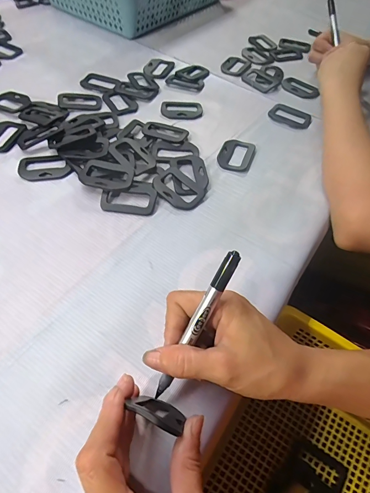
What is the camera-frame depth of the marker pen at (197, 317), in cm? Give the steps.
Edges: (237, 251), (156, 398)
Physical span parallel to the image plane ≈ 11.7 cm
Apparent span = √((237 − 156)² + (398 − 251)²) = 168 px
Focal length ≈ 330 px
Depth = focal length × physical span ÷ apparent span = 330 × 11.7 ÷ 168 = 23.0 cm
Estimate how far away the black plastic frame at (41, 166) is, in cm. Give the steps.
Edges: (17, 172), (71, 167)
Physical span parallel to the image plane ≈ 6.4 cm
Apparent span = √((71 − 17)² + (172 − 167)²) = 54 px
Depth = focal length × physical span ÷ apparent span = 330 × 6.4 ÷ 54 = 39.1 cm
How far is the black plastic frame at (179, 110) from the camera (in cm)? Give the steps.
Edges: (160, 110), (203, 111)
Physical span parallel to the image plane ≈ 6.3 cm
Apparent span = √((203 − 160)² + (111 − 110)²) = 43 px
Depth = focal length × physical span ÷ apparent span = 330 × 6.3 ÷ 43 = 48.3 cm
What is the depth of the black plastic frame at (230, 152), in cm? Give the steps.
Edges: (217, 156), (254, 156)
Physical span parallel to the image plane ≈ 4.9 cm
Apparent span = 254 − 217 = 37 px
Depth = focal length × physical span ÷ apparent span = 330 × 4.9 ÷ 37 = 43.7 cm
